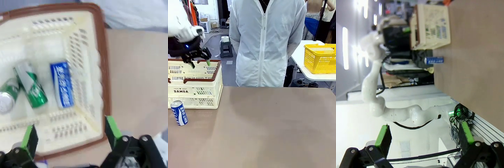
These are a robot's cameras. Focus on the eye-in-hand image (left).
Prompt: Could you work out the distance between the blue can at (61,84) and the slim green can at (32,88)?
Response: 77 millimeters

Prompt: Set the gripper width for the blue can at (61,84): how wide is it?
Response: 48 millimeters

Prompt: wondering how long the blue can at (61,84) is
Response: 126 millimeters

Prompt: Give the depth of the blue can at (61,84) relative to the camera.
Response: 335 millimeters

